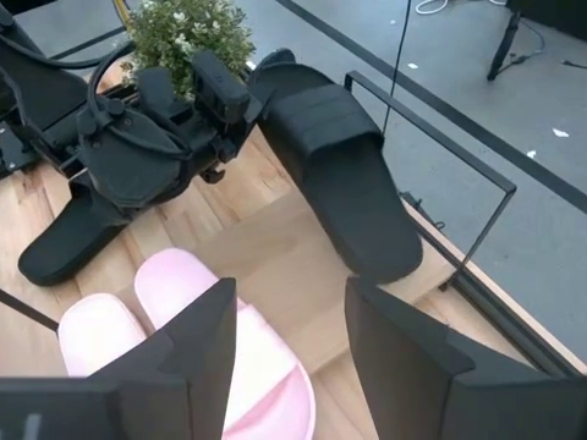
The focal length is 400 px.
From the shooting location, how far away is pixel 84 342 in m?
0.375

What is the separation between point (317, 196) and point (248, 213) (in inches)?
6.52

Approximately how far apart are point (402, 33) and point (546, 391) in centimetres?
267.9

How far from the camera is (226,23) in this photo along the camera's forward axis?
1.646 feet

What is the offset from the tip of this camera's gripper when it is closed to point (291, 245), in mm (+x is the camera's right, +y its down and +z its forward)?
(-4, 10, 359)

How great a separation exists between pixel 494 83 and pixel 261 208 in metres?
2.019

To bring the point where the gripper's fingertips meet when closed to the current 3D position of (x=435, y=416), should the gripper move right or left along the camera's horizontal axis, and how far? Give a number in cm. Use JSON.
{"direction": "right", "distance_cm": 2.2}

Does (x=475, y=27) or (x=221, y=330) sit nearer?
(x=221, y=330)

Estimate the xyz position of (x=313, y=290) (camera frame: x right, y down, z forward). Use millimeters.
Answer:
(21, 77, 435)

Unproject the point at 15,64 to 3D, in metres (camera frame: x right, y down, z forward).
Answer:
(-0.227, -0.128, 0.301)

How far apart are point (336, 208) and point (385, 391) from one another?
1.096 ft

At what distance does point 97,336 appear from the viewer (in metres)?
0.377

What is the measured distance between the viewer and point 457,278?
1.486 ft

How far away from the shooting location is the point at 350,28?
2477 mm

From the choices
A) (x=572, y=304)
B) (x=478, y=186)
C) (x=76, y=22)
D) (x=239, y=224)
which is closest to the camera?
(x=239, y=224)

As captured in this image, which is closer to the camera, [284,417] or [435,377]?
[435,377]

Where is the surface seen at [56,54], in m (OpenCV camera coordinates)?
(-1.531, -1.074, 2.416)

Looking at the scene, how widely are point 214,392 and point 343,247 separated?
34.5 cm

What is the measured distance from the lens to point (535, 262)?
5.032ft

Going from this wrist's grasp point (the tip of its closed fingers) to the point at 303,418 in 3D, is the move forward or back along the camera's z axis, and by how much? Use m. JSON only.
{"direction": "forward", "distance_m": 0.235}

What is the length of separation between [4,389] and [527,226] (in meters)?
1.849

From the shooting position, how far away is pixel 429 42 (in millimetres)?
2365

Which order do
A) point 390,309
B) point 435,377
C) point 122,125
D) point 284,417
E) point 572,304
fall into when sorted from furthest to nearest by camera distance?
1. point 572,304
2. point 284,417
3. point 122,125
4. point 390,309
5. point 435,377

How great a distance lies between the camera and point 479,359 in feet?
0.214

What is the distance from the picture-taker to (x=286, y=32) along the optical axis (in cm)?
252.0

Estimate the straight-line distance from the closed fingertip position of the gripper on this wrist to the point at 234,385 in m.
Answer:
0.256

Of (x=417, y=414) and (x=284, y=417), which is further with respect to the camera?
(x=284, y=417)
